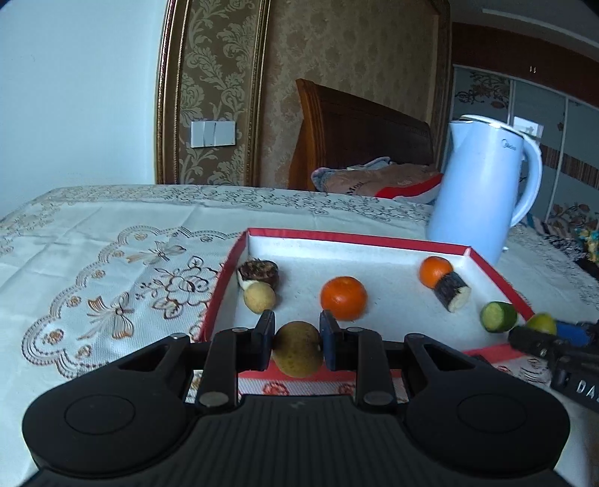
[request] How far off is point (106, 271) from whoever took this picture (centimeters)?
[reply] 27.5 cm
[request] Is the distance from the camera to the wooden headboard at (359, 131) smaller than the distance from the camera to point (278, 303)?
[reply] nope
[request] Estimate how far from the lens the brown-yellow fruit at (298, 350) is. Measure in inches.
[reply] 5.0 in
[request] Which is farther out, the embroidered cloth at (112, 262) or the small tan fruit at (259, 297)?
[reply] the embroidered cloth
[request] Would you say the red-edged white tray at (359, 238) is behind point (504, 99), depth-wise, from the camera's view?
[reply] nope
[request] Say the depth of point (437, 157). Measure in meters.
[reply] 2.829 m
